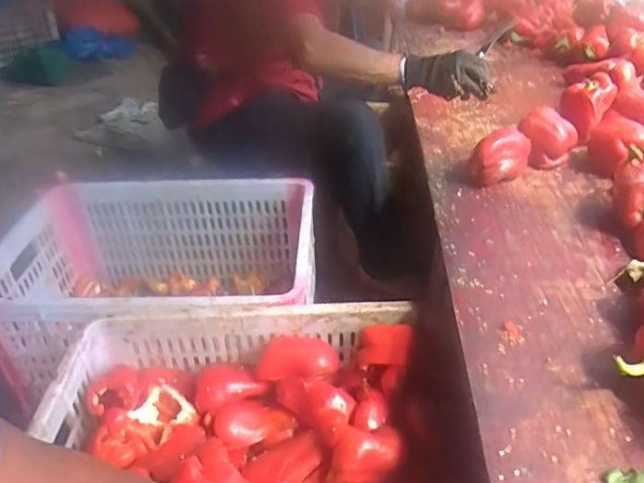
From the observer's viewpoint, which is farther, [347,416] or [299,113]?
[299,113]

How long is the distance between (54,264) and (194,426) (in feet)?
1.747

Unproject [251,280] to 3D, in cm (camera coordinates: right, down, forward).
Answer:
(-14.2, 8.0, 107.0)

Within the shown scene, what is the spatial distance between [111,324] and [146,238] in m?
0.409

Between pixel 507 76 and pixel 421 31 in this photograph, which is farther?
pixel 421 31

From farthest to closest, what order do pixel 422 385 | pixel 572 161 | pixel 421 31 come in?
pixel 421 31, pixel 572 161, pixel 422 385

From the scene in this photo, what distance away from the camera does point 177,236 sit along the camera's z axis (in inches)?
43.14

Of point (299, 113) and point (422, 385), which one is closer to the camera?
point (422, 385)

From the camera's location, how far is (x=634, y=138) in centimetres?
84.4

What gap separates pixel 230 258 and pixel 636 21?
1.114 metres

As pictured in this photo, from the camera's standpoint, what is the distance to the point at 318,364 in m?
0.703

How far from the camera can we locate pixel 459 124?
108.3 cm

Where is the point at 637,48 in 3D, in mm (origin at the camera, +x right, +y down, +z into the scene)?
(707, -432, 1189)

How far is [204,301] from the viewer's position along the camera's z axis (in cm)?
74.0

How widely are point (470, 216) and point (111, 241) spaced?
29.59 inches

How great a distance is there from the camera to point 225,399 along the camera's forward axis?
0.692 metres

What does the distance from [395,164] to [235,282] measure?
45.4cm

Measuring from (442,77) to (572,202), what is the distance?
0.303 m

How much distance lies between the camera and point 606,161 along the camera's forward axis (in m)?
0.871

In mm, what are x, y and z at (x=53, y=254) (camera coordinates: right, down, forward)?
(-514, 26, 1018)

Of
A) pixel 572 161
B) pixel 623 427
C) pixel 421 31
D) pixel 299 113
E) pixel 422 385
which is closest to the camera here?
pixel 623 427

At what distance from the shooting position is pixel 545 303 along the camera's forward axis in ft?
2.097

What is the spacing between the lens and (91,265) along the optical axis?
3.835ft
